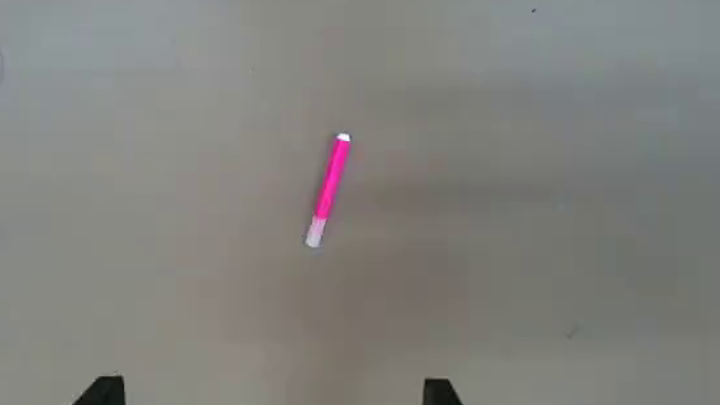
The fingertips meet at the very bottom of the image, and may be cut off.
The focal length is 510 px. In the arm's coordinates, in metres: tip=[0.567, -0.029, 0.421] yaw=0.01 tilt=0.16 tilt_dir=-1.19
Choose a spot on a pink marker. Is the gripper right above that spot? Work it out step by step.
Pink marker: pixel (344, 141)
Spot straight below the gripper: (280, 162)
Error right in the image ≈ 0.070 m
Error up in the image ≈ 0.023 m
Image right, in the arm's axes = (cos(yaw), sin(yaw)) = (cos(0.01), sin(0.01)) = (1.000, 0.010)
Image up, in the arm's axes = (-sin(yaw), cos(yaw)) = (-0.010, 1.000)
Move = error right · image right + error up · image up = 0.070 · (1.000, 0.010) + 0.023 · (-0.010, 1.000) = (0.070, 0.024) m
New position = tip + move = (0.567, -0.029) + (0.070, 0.024) = (0.637, -0.005) m
Distance to move = √(0.070² + 0.024²) = 0.074 m
Lined up (within 0.02 m)? 0.074 ≥ 0.02, so no
